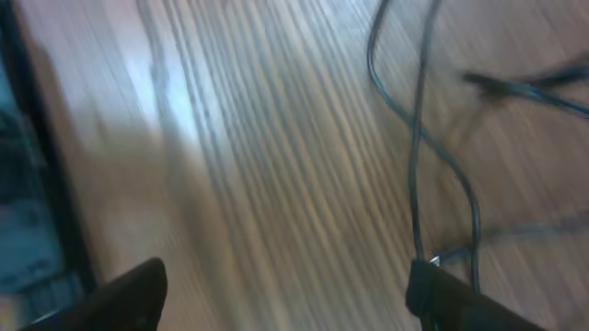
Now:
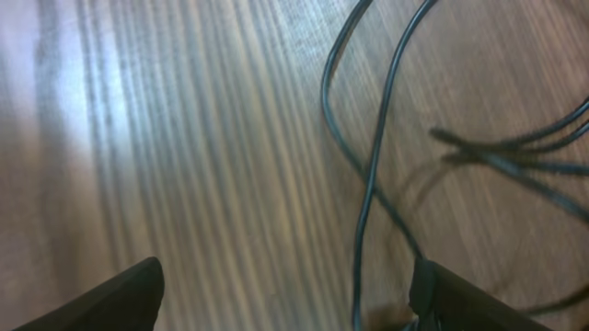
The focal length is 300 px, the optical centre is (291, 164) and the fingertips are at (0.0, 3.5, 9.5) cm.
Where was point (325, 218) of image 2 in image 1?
[382, 164]
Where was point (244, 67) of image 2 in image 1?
[301, 54]
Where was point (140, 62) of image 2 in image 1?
[223, 66]
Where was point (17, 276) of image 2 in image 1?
[159, 234]
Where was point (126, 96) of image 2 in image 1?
[217, 93]
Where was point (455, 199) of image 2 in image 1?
[497, 134]
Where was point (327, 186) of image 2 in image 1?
[381, 138]
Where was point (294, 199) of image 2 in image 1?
[355, 151]
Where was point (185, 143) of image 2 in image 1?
[264, 121]
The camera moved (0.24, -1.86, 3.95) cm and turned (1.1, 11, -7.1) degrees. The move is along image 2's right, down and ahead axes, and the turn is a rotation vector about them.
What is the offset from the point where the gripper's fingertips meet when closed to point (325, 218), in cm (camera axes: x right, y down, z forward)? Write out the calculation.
In image 1: (382, 164)
Lens distortion: small
Corrected for the turn = (382, 164) rotated by (-1.1, -11, 7.1) degrees = (321, 177)
Shift in y = 177 − 218 = -41 px
Pixels from centre = 177 − 164 = 13 px
Depth = (focal length × move down − pixels from centre × move ahead) ÷ shift = (300 × (-1.86) − 13 × 3.95) ÷ (-41) = (-558 − 51.35) ÷ (-41) = -609.35 ÷ (-41) = 14.9 cm
Right of the camera = (x − centre x) × depth ÷ focal length = (325 − 291) × 14.9 ÷ 300 = 1.7 cm
Down from the camera = (y − centre y) × depth ÷ focal length = (218 − 164) × 14.9 ÷ 300 = 2.7 cm
Offset = (right, down, depth) − fingertips = (1.7, 2.7, 14.9) − (0.0, 3.5, 9.5) = (1.7, -0.8, 5.4) cm
Would the fingertips close on that exact spot? no
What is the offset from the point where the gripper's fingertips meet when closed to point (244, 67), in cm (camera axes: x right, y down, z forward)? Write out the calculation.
In image 1: (301, 54)
Lens distortion: small
Corrected for the turn = (301, 54) rotated by (-1.1, -11, 7.1) degrees = (257, 58)
Shift in x = 257 − 244 = 13 px
Pixels from centre = 257 − 291 = -34 px
Depth = (focal length × move right − pixels from centre × move ahead) ÷ shift = (300 × 0.24 − (-34) × 3.95) ÷ 13 = (72 − (-134.3)) ÷ 13 = 206.3 ÷ 13 = 15.9 cm
Right of the camera = (x − centre x) × depth ÷ focal length = (244 − 291) × 15.9 ÷ 300 = -2.5 cm
Down from the camera = (y − centre y) × depth ÷ focal length = (67 − 164) × 15.9 ÷ 300 = -5.1 cm
Offset = (right, down, depth) − fingertips = (-2.5, -5.1, 15.9) − (0.0, 3.5, 9.5) = (-2.5, -8.6, 6.4) cm
Would the fingertips close on that exact spot? no
